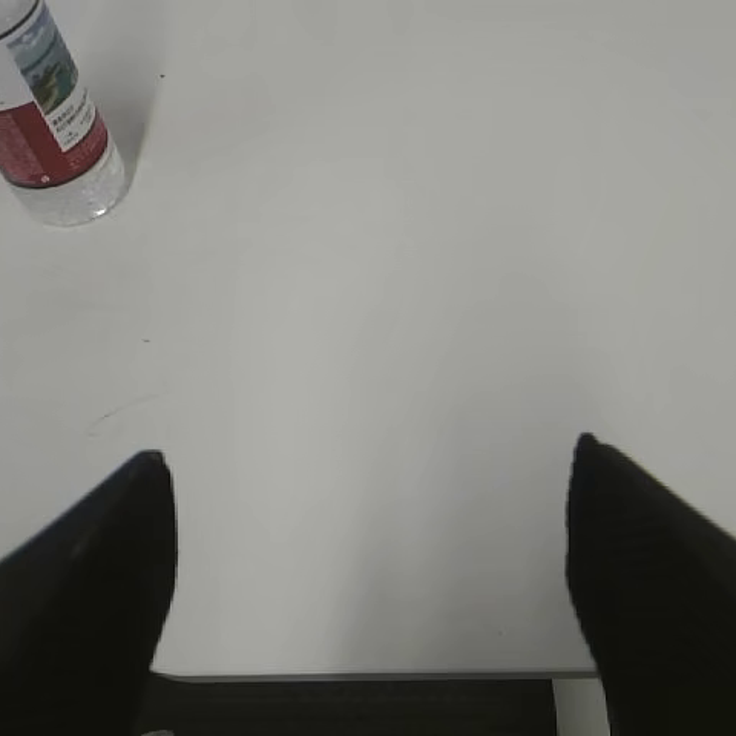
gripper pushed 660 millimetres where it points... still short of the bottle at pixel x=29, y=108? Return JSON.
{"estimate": false}

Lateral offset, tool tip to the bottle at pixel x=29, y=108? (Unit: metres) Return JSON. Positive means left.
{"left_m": 0.166}

